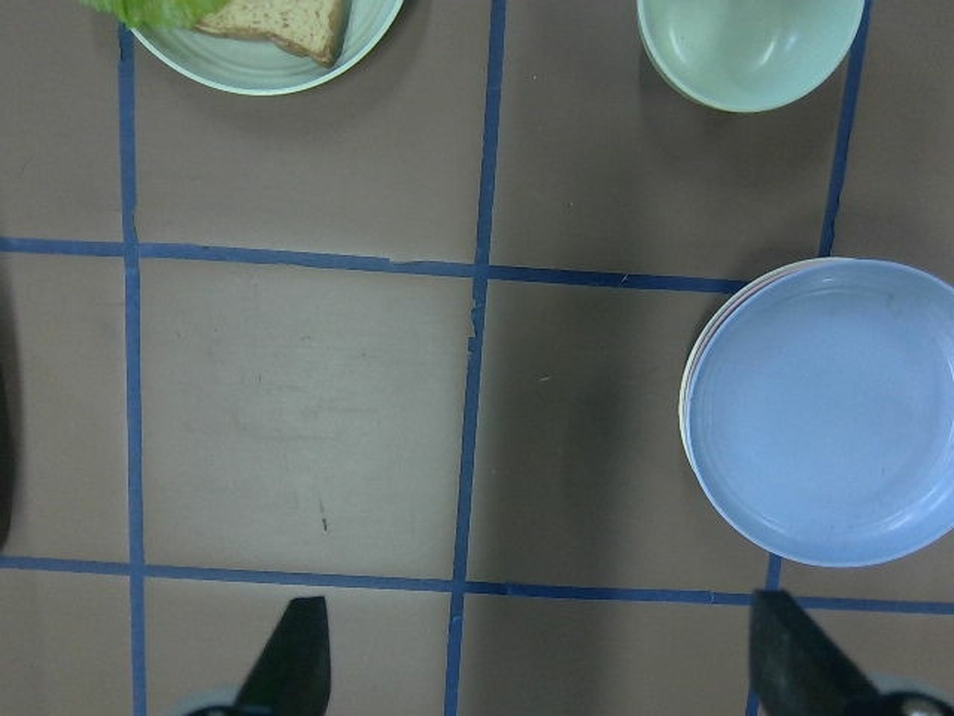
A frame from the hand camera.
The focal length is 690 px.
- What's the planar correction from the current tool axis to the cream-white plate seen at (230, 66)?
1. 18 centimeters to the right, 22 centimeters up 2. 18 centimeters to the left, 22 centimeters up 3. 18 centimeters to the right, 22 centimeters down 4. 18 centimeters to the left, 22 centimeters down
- 2
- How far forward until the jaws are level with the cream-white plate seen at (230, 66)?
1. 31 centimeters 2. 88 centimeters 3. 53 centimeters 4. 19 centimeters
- 1
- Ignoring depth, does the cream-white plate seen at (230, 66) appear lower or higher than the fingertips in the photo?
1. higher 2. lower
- 1
